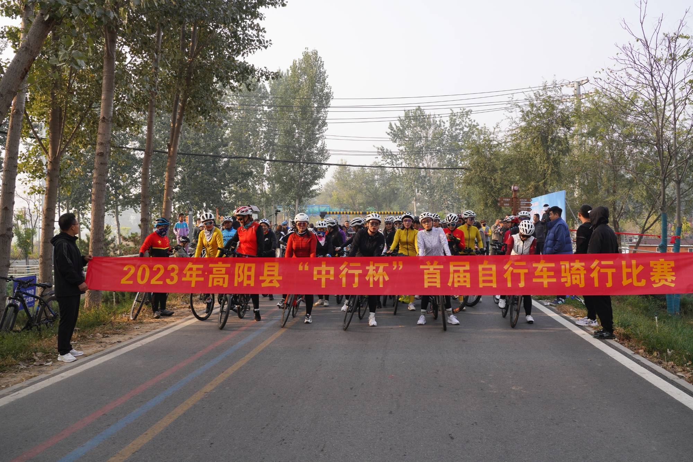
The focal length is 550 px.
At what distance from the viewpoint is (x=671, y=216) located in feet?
112

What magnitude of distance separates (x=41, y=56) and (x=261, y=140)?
5386 cm

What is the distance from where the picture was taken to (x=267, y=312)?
11578mm

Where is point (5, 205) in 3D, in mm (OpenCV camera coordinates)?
(-5527, -415, 8883)

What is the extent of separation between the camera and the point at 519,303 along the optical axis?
31.1 feet

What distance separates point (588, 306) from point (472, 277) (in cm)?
215

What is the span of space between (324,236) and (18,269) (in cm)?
2413

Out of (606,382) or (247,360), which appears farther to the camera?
(247,360)

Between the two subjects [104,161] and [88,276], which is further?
[104,161]

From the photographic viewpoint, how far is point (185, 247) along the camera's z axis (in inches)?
569

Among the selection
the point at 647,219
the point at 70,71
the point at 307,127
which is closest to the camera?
the point at 70,71

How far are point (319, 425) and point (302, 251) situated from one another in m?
5.58

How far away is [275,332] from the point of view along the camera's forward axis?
9.09 meters

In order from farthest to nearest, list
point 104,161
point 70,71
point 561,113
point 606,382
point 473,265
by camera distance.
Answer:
point 561,113 > point 70,71 > point 104,161 > point 473,265 > point 606,382

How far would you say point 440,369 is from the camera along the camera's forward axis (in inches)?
257

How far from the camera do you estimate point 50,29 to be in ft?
26.4

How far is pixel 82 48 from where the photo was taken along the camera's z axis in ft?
44.3

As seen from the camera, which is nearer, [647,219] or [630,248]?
[630,248]

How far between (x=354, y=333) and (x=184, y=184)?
122 feet

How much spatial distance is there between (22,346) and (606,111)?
67.1ft

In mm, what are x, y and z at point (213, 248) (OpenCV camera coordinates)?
(-2693, 351, 11109)

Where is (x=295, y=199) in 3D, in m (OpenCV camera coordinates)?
(-5.37, -3.37, 57.97)

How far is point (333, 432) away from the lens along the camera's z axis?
455cm
